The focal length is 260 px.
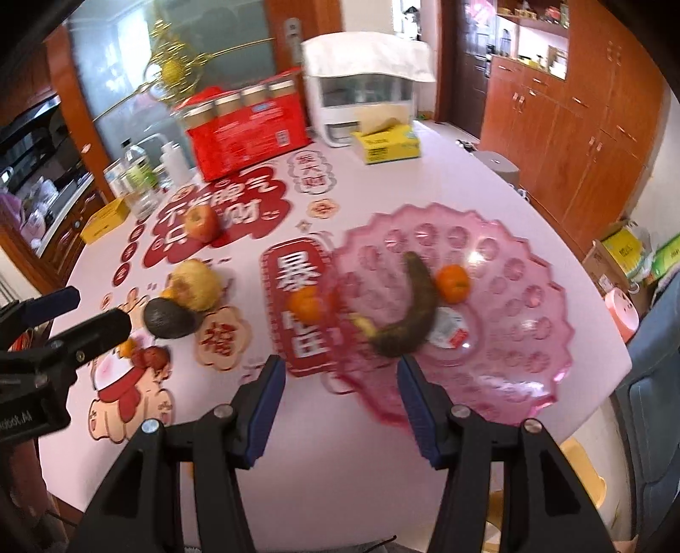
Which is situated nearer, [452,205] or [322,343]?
[322,343]

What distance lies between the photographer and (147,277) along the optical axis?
376mm

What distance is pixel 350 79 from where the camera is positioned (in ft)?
1.42

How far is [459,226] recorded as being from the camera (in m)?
0.30

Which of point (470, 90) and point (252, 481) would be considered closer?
point (252, 481)

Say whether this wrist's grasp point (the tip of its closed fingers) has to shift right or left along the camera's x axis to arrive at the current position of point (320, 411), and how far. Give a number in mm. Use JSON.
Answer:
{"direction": "left", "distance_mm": 22}

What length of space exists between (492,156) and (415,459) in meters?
1.57

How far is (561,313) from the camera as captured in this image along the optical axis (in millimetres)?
205

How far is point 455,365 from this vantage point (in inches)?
9.92

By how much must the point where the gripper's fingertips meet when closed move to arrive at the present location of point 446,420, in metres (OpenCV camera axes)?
(0.033, 0.005, -0.058)

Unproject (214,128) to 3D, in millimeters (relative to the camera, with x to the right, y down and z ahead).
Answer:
(-281, -366, 443)

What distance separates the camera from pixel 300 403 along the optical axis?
248mm

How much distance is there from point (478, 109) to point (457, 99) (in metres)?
0.40

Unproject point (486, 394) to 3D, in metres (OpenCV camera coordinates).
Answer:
(0.138, 0.096, 0.204)

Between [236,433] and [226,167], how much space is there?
618mm

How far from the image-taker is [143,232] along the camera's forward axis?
46.4cm

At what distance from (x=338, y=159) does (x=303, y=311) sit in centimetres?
41.0

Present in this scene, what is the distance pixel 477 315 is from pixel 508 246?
0.10m

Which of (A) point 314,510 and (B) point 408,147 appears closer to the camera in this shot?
(A) point 314,510

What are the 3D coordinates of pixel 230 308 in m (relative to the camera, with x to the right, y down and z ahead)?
(-0.146, 0.021, 0.323)

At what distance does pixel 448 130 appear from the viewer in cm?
239.4

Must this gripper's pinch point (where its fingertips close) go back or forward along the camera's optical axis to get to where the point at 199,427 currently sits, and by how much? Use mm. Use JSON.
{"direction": "back", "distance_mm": 65}

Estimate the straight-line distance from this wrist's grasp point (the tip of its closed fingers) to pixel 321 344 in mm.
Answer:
159

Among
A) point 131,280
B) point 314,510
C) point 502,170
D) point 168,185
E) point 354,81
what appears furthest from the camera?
point 502,170

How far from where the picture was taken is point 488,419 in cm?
17.2

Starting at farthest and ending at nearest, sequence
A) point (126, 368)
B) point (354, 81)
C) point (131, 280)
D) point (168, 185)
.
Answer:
point (168, 185) > point (354, 81) > point (131, 280) > point (126, 368)

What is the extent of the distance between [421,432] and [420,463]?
17.9 cm
